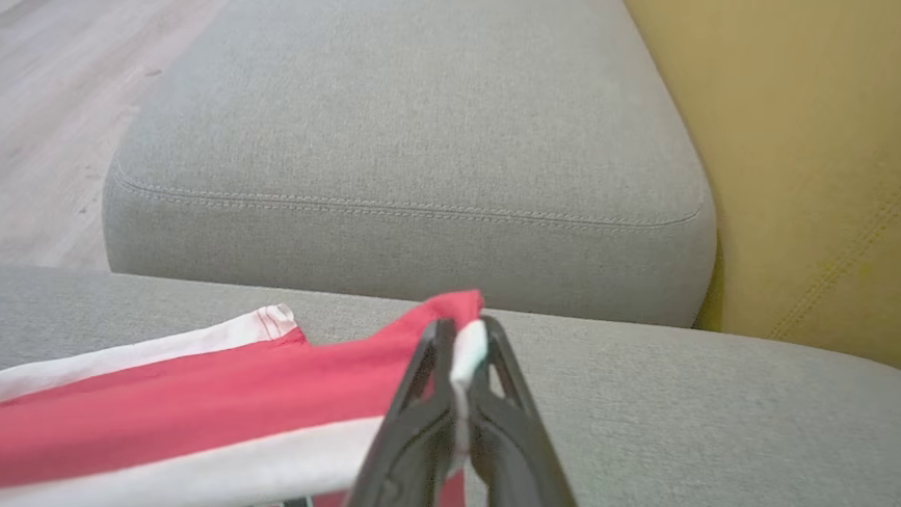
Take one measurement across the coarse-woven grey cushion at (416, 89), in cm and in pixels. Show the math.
True size ≈ 50.7 cm
Opposite edges: (175, 66), (677, 115)
Size in pixels = √((677 - 175)² + (115 - 66)²) = 504 px
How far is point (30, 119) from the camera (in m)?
1.024
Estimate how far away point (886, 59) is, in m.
0.318
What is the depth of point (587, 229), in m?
0.425
